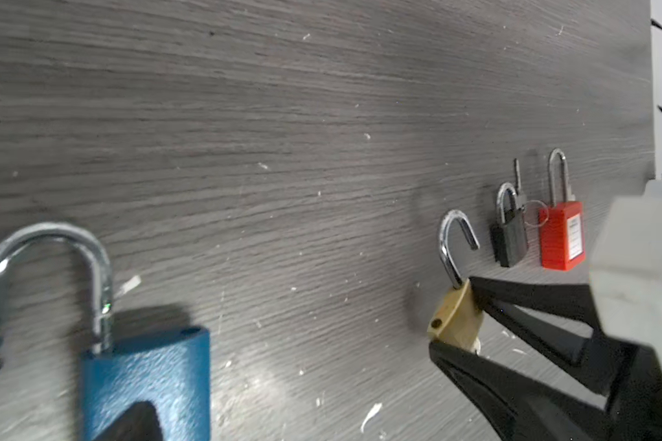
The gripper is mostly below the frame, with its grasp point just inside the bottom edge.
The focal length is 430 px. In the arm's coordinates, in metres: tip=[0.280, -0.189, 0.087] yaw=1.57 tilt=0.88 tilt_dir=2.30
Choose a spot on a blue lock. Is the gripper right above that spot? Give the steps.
Blue lock: at (145, 386)
Going straight down, the gripper lands at: (200, 361)
Offset right in the picture ≈ -0.018 m
Offset up in the picture ≈ -0.003 m
Picture right, in the arm's axes = (cos(yaw), sin(yaw)) = (cos(1.57), sin(1.57)) = (0.001, 1.000)
Picture up, in the arm's axes = (-sin(yaw), cos(yaw)) = (-1.000, 0.001)
Move = offset right * picture right + offset up * picture up = -0.018 * (0.001, 1.000) + (-0.003) * (-1.000, 0.001) = (0.003, -0.018) m
New position = tip + move = (0.280, -0.189) + (0.003, -0.018) = (0.283, -0.207) m
Length of the move = sqrt(0.003^2 + (-0.018)^2) = 0.018 m
Lined up (within 0.02 m)? 0.018 < 0.02, so yes
